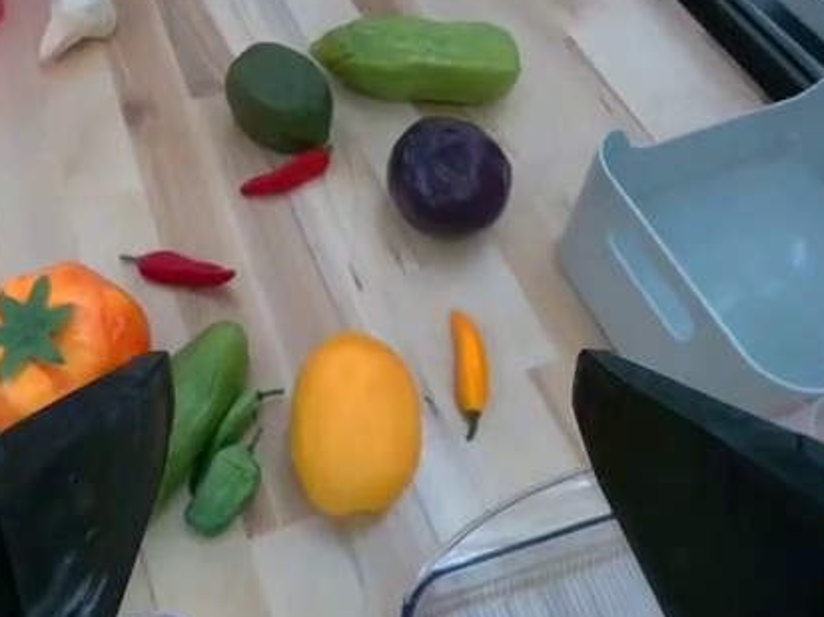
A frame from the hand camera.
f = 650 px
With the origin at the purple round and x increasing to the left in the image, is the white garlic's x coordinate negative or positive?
positive
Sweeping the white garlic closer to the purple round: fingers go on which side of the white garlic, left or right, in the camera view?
left
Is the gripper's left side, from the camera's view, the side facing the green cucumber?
no
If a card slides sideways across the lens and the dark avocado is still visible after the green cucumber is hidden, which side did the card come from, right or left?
right
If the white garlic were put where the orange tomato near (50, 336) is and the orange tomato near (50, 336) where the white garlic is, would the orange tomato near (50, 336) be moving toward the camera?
no
